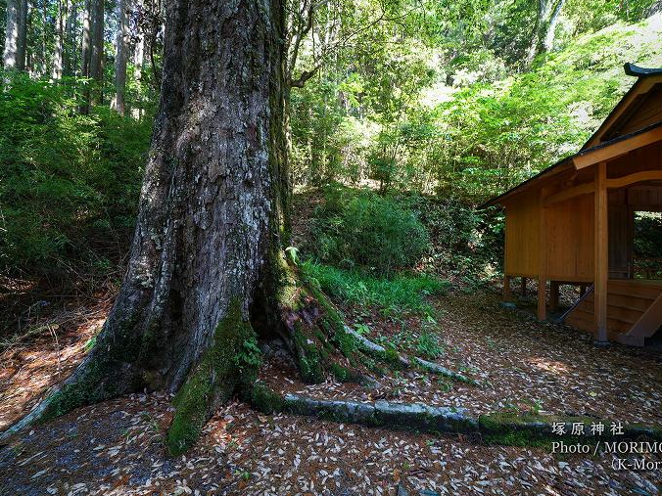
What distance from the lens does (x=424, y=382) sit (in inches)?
124

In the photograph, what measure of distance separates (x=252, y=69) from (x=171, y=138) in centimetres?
99

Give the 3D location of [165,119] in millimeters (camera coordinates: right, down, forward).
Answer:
(-1558, -1224, 3114)

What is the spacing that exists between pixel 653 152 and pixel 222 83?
8220mm

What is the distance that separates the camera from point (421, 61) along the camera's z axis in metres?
11.5

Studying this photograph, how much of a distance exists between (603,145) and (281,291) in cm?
549

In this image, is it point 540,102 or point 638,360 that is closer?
point 638,360

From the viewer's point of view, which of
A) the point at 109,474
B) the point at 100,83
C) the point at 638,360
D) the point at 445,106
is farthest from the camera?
the point at 445,106

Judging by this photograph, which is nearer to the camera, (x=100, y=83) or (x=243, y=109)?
(x=243, y=109)

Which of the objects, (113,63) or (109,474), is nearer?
(109,474)

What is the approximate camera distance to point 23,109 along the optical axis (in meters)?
6.92

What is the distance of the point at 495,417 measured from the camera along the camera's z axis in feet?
8.31

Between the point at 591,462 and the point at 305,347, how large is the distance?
2437mm

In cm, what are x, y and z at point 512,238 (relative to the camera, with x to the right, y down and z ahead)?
(500, -27, 839)

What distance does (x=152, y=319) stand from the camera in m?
2.95

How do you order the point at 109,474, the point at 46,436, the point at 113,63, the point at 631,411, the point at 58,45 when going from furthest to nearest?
the point at 113,63 → the point at 58,45 → the point at 631,411 → the point at 46,436 → the point at 109,474

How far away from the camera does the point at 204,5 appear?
2994mm

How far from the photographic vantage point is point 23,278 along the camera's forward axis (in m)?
5.16

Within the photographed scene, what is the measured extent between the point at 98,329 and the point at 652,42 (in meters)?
17.6

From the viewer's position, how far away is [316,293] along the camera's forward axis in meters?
3.36

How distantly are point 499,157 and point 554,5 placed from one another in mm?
8718

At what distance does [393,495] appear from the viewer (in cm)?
196

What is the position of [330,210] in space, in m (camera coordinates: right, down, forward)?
(0.02, -1.05, 8.92)
